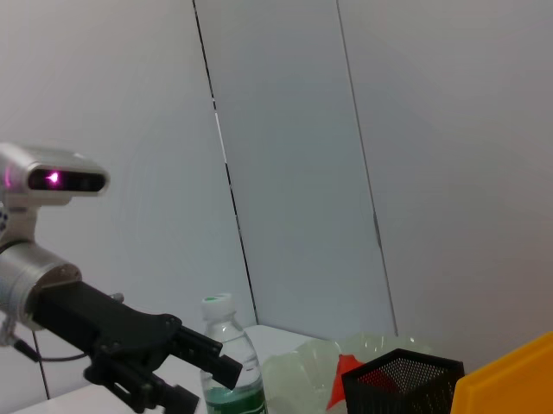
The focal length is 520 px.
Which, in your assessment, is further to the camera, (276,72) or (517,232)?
(276,72)

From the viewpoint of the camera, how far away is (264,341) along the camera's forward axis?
37.38 inches

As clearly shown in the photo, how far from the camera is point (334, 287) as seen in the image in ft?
2.77

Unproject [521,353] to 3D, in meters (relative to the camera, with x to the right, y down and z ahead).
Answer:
(0.179, 0.109, 0.395)

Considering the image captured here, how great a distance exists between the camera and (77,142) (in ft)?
2.99

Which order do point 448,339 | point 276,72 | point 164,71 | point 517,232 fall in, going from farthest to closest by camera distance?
point 164,71 > point 276,72 > point 448,339 > point 517,232

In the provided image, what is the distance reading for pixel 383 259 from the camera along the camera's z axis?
0.74m

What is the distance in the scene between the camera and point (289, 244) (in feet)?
3.04

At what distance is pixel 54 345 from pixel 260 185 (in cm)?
44.4

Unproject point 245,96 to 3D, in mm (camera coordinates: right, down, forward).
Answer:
(-66, -204, 955)

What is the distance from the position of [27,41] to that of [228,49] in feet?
1.11

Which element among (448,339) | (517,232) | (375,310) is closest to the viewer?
(517,232)

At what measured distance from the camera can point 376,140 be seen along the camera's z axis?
0.70 metres

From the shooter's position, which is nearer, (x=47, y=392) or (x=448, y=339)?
(x=448, y=339)

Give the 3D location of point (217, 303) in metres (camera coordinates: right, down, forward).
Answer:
(-0.063, 0.093, 0.509)

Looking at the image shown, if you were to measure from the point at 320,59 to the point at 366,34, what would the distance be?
9.9cm

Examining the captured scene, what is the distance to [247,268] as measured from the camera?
107.3cm

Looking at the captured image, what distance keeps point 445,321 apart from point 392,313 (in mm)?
92

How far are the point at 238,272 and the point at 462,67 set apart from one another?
63.2cm

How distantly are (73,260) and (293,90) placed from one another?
0.47 metres

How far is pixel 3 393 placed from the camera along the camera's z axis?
0.84 m

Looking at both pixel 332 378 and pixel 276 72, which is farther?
pixel 276 72

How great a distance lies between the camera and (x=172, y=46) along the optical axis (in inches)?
39.90
